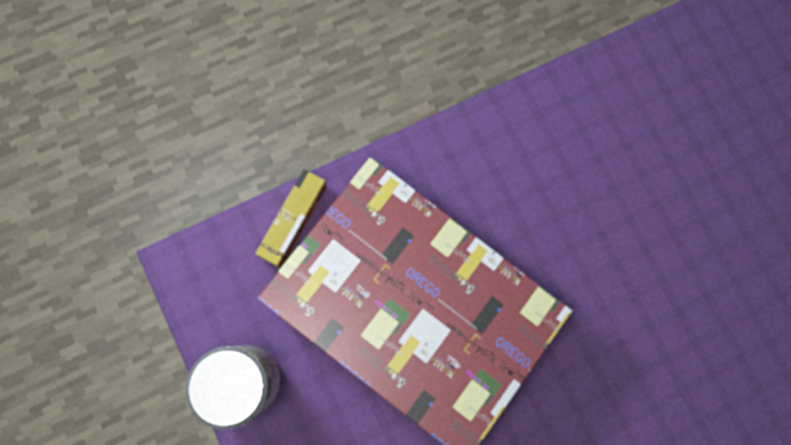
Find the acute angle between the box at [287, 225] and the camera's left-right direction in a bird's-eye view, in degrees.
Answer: 62
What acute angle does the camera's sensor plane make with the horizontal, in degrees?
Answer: 8
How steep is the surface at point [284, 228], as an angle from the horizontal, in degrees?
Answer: 0
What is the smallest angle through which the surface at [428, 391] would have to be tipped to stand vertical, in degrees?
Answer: 90
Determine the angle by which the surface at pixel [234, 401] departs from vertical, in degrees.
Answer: 90
